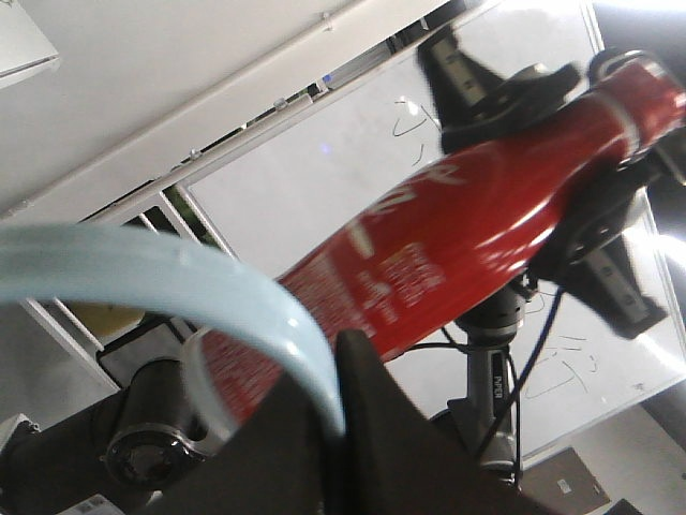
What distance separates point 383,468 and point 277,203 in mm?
1024

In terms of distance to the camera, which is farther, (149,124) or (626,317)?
(149,124)

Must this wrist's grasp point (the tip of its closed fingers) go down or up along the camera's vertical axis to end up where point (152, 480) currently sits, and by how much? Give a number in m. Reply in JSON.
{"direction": "down", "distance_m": 0.154}

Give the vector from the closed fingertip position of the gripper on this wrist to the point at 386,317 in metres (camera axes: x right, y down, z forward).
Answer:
(0.019, -0.002, 0.064)

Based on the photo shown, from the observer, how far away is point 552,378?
4.427 feet

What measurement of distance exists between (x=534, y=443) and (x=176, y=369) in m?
1.273

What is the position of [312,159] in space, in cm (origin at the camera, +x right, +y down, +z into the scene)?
(-3.5, -15.4, 105.2)

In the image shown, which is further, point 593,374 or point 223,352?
point 593,374

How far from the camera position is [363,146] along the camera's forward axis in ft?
3.460

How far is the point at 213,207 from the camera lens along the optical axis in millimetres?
1070

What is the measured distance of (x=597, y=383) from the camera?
54.26 inches

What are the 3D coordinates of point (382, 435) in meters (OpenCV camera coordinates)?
(0.007, 0.029, 0.076)

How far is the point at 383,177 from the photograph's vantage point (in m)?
1.085

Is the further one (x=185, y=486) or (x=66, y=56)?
(x=66, y=56)

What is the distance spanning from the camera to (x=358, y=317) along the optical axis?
18.5 cm

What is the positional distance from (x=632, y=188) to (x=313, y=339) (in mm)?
237

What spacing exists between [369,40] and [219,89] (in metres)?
0.377

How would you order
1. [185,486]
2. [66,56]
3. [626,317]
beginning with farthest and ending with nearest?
[66,56], [626,317], [185,486]

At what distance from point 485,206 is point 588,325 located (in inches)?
48.53

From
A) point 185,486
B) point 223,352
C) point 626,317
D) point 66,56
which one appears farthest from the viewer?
point 66,56

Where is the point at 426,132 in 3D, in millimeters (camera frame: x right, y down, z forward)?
(194, -210, 1062)

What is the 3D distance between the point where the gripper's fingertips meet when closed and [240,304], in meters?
0.045

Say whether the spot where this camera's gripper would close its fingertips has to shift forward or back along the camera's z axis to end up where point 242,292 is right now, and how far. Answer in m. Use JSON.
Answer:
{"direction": "back", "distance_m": 0.036}

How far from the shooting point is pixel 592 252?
284 millimetres

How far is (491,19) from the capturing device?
0.995 meters

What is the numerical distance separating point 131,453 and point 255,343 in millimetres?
364

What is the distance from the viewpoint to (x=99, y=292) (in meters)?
0.075
